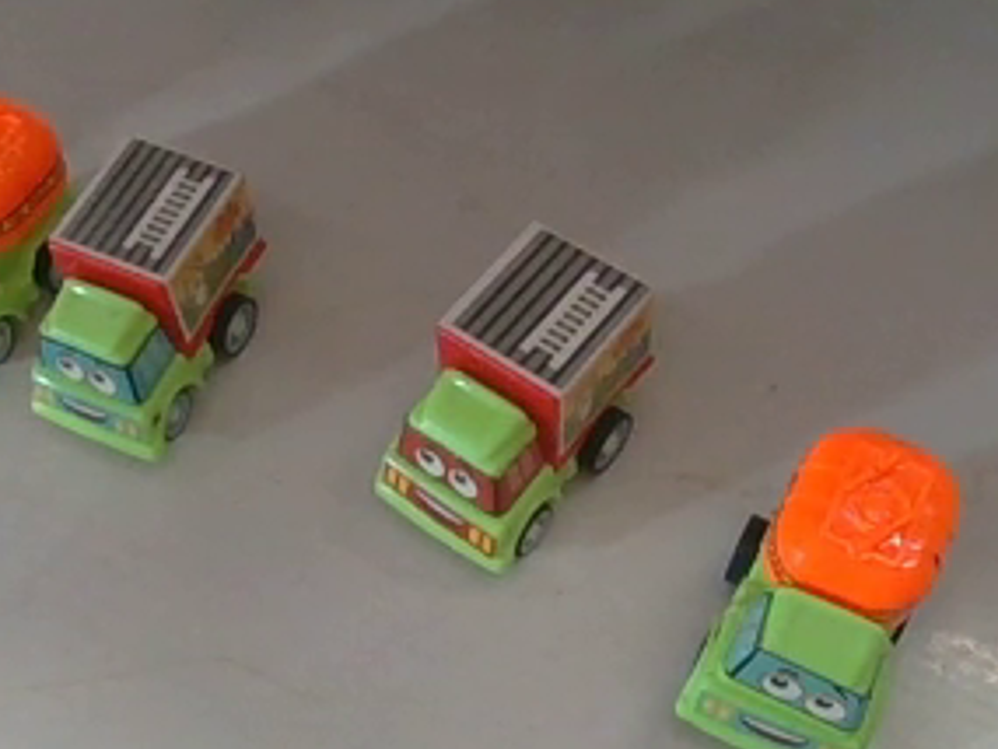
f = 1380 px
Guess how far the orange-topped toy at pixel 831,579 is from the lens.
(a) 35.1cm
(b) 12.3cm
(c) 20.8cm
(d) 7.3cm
c

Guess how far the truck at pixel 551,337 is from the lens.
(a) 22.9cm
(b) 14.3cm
a

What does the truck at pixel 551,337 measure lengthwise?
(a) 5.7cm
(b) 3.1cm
a

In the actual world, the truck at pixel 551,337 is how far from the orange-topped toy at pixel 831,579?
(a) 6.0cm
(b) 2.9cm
a

